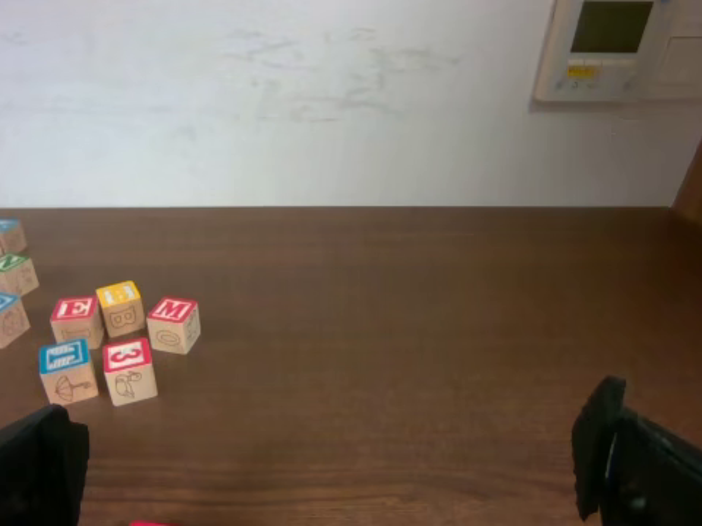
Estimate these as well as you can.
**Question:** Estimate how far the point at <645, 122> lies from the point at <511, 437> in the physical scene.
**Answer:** Between the point at <511, 437> and the point at <645, 122>, the distance is 52.1 cm.

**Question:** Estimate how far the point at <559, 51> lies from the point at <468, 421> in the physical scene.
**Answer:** Between the point at <468, 421> and the point at <559, 51>, the distance is 45.7 cm.

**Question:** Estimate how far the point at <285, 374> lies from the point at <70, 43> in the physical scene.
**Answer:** Between the point at <70, 43> and the point at <285, 374>, the distance is 43.5 cm.

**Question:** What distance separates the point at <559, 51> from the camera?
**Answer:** From where the picture was taken, the point at <559, 51> is about 57.1 cm away.

